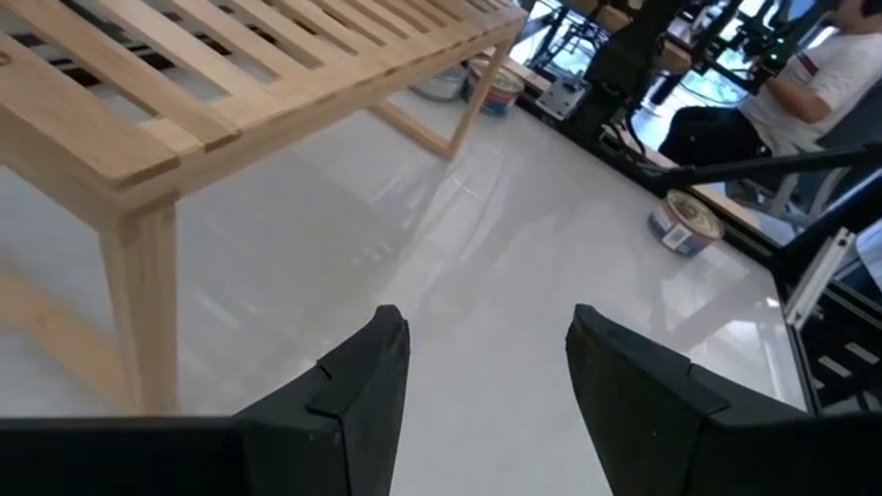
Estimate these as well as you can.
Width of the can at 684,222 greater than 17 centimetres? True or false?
False.
